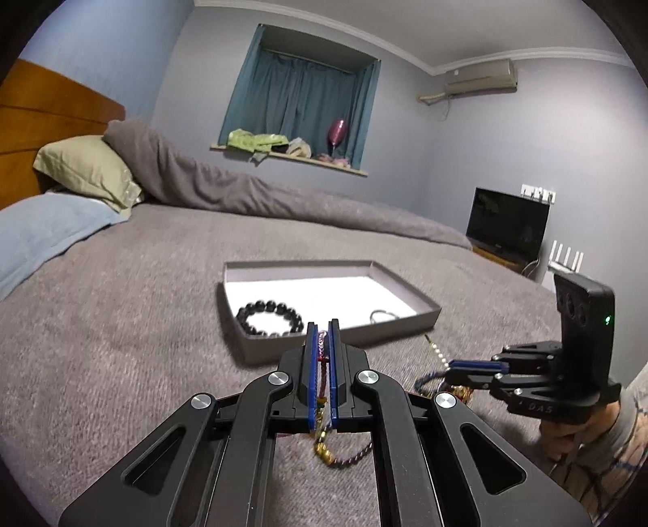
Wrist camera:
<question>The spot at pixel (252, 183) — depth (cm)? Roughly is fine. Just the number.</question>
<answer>95</answer>
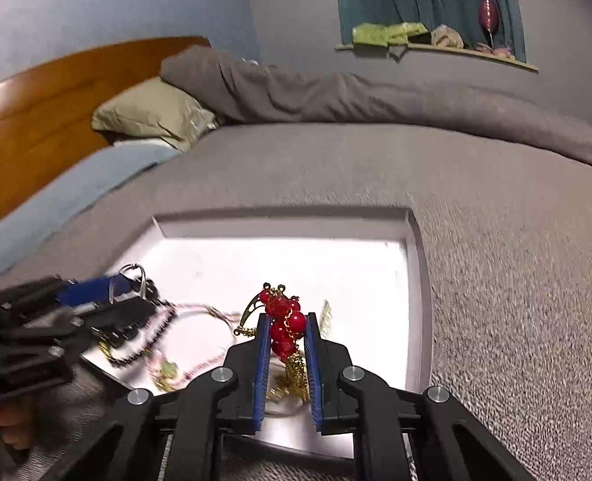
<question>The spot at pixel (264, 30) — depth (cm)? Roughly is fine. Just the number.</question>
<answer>182</answer>
